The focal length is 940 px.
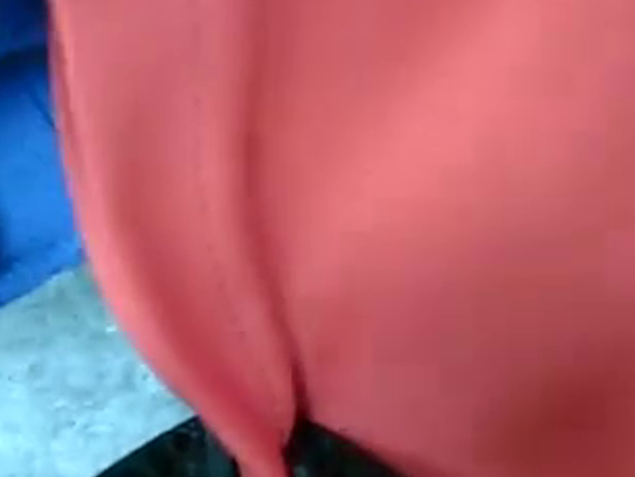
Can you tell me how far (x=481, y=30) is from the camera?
0.10 m

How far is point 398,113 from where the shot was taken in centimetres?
10.4

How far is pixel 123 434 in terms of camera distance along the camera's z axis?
115 mm

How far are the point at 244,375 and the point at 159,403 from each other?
1.1 centimetres

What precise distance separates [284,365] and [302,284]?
0.036 ft

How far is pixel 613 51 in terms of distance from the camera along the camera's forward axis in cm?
10.3

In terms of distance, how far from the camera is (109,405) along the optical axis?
11.4 centimetres

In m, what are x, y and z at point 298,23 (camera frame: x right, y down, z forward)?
(-0.002, -0.022, 0.098)

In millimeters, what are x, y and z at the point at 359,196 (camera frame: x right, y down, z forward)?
(5, -5, 108)

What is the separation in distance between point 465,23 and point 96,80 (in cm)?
3.9

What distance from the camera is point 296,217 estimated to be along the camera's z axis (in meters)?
0.11

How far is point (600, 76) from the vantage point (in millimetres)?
104

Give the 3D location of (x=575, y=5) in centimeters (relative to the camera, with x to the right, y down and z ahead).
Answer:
(2.7, -2.4, 10.1)

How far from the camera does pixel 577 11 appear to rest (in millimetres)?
101

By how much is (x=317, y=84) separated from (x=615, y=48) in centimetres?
3.2

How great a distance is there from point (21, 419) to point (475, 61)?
0.07m

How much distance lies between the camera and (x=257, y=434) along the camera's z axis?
113 mm

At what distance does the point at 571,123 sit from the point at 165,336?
0.05 metres
